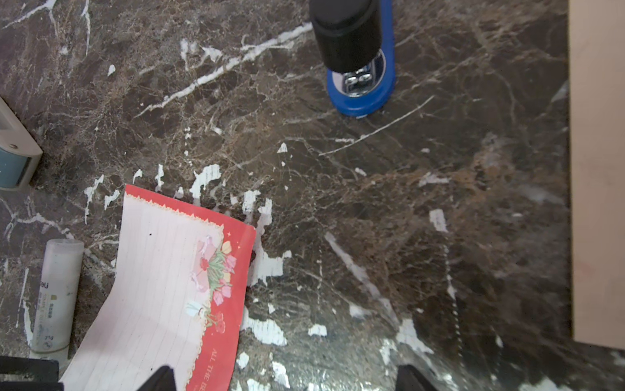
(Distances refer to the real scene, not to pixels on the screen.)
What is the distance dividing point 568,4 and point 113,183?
0.305 meters

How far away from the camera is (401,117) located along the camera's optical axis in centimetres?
15.7

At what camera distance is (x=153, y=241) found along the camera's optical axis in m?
0.197

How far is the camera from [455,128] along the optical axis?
149 millimetres

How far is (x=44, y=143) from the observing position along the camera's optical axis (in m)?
0.255

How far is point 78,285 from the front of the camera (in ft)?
0.719

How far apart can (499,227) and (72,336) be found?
1.049 feet

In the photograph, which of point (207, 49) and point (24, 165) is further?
point (24, 165)

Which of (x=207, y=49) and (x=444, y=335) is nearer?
(x=444, y=335)

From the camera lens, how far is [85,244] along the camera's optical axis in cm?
22.2

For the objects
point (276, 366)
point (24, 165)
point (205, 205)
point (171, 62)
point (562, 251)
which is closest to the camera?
point (562, 251)

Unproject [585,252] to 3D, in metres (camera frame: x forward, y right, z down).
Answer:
(0.128, 0.114, 0.023)

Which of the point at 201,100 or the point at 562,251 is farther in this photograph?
the point at 201,100

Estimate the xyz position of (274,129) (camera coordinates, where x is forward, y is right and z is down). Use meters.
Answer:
(0.179, -0.026, -0.040)

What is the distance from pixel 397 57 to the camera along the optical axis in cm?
16.1

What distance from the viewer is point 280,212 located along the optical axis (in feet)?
0.562

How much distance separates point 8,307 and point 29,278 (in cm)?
4.5

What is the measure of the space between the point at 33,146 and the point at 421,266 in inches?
14.05

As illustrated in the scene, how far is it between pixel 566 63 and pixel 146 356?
293 millimetres

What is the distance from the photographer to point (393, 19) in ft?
0.536

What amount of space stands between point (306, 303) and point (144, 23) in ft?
0.826

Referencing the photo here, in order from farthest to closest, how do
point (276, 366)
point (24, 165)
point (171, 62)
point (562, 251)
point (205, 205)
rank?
point (24, 165), point (171, 62), point (205, 205), point (276, 366), point (562, 251)

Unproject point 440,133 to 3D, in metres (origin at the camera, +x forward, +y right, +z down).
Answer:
(0.150, 0.065, -0.029)
